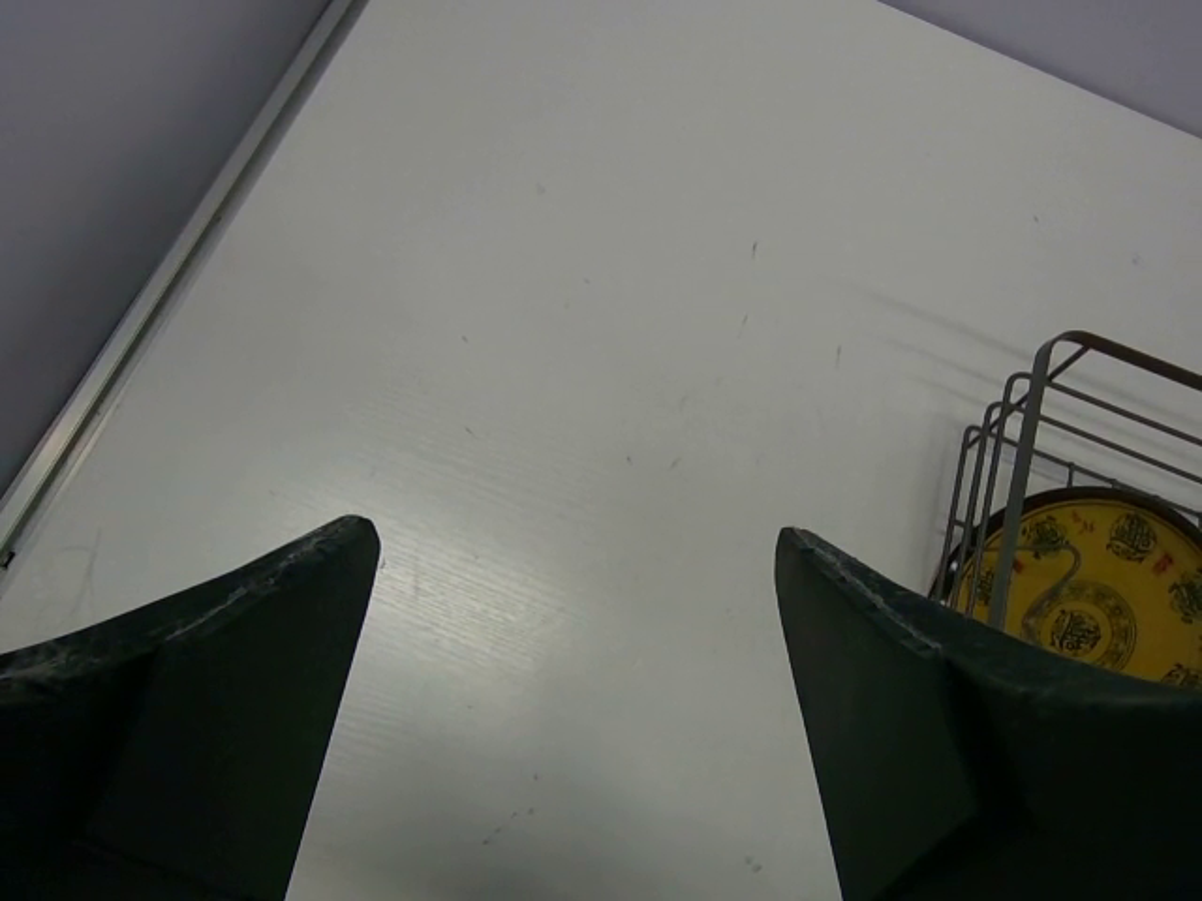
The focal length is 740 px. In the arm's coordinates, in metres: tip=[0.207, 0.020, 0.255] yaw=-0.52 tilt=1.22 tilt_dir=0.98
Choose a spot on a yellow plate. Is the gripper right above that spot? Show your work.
Yellow plate: pixel (1124, 614)
Going straight down, the gripper lands at: (500, 643)
Offset right in the image ≈ 0.286 m
Offset up in the image ≈ 0.012 m
Image right, in the arm's axes = (cos(yaw), sin(yaw)) = (cos(-0.52), sin(-0.52)) = (0.868, -0.497)
Image up, in the arm's axes = (-sin(yaw), cos(yaw)) = (0.497, 0.868)
Move = offset right × image right + offset up × image up = 0.286 × (0.868, -0.497) + 0.012 × (0.497, 0.868) = (0.254, -0.132) m
Target = tip + move = (0.207, 0.020) + (0.254, -0.132) = (0.461, -0.112) m
Distance to move = √(0.254² + (-0.132)²) = 0.286 m
Lined up (within 0.02 m)? 0.286 ≥ 0.02, so no
